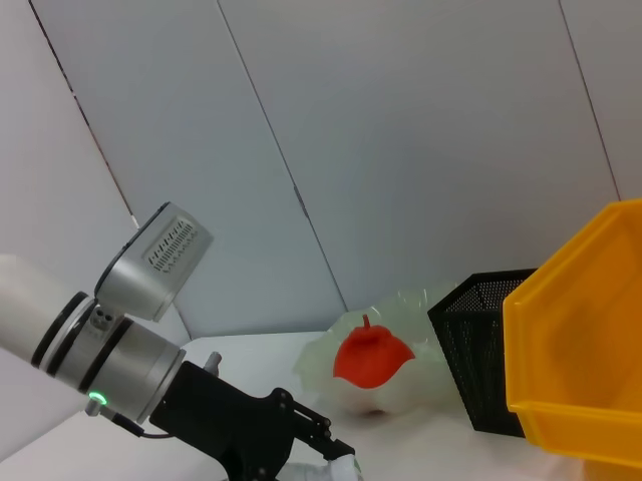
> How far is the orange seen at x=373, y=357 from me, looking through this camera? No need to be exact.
I'd estimate 586 mm.
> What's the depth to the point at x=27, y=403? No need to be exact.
The camera is 943 mm from the point at x=27, y=403.
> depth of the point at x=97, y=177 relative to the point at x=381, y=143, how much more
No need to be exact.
Roughly 347 mm farther from the camera.
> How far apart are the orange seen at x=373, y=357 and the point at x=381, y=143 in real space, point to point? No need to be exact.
My estimate is 264 mm.
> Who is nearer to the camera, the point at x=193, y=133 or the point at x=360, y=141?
The nearer one is the point at x=360, y=141.
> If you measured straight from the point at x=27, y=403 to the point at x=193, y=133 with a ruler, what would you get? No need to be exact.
About 487 mm, straight-line.
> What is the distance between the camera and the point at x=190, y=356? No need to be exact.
Looks like 1033 mm.
